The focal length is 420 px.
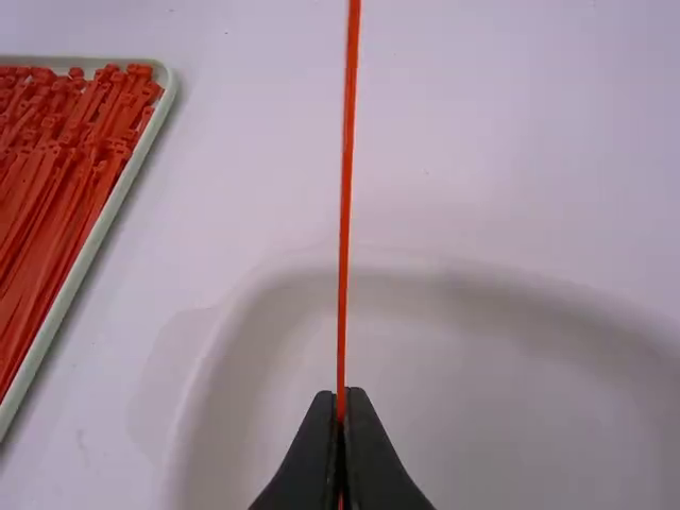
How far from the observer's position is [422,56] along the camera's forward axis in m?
0.26

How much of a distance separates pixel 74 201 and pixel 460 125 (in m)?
0.24

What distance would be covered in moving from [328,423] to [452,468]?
11.7cm

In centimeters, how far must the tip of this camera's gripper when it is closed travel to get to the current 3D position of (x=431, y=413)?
9.5

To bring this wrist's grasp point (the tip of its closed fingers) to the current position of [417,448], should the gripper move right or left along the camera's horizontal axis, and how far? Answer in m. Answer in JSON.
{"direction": "right", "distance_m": 0.031}

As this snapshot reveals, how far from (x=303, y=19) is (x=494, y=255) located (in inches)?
8.87

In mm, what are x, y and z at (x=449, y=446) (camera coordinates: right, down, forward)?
(45, 77, 170)

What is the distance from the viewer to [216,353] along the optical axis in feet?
0.56

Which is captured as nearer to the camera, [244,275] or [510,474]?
[510,474]

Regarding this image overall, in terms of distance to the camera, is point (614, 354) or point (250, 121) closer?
point (614, 354)

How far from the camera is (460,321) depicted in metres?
0.18

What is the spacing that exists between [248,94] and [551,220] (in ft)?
0.68

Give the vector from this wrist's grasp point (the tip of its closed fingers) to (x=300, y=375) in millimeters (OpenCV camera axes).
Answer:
(-20, 20, 102)

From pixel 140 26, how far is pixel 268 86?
157 mm

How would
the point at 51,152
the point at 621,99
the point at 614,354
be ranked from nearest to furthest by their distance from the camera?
the point at 614,354 → the point at 621,99 → the point at 51,152

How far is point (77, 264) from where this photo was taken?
242mm

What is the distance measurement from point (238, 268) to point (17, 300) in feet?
0.45

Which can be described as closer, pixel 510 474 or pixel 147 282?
pixel 510 474

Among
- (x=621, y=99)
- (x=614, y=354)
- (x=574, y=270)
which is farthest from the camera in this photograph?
(x=621, y=99)

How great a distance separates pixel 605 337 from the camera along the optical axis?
0.497 ft

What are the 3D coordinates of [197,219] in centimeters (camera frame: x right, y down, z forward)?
(-8.7, -2.4, 25.1)

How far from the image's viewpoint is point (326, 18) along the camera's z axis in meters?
0.30

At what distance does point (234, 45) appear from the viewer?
30.9cm

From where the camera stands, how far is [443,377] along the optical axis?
181 mm

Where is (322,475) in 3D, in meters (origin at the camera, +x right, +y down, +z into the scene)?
(-0.003, 0.031, 0.059)

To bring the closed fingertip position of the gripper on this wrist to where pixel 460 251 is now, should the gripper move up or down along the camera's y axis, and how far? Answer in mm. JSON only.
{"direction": "up", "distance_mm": 39}

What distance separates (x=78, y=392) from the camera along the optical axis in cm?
22.4
